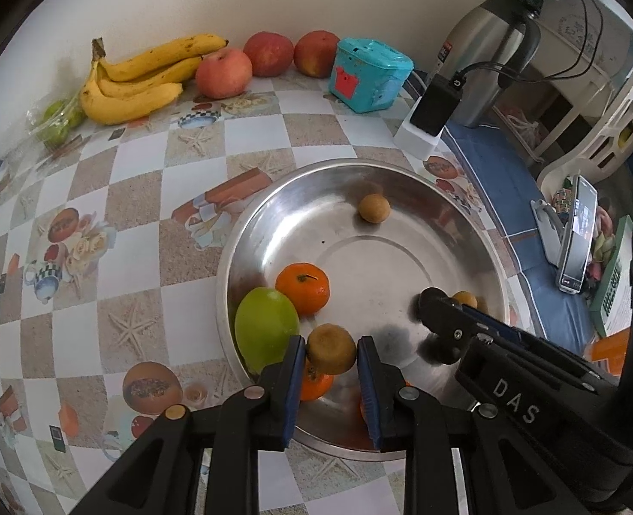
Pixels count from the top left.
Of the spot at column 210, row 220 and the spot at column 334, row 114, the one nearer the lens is the spot at column 210, row 220.
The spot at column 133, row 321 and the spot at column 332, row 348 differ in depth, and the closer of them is the spot at column 332, row 348.
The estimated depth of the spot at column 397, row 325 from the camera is 197 mm.
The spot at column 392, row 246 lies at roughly 226 mm from the camera.
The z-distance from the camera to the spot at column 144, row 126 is 241 mm.
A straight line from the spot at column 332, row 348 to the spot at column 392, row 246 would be 141 mm long.
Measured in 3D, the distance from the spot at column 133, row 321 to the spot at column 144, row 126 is 231 mm.
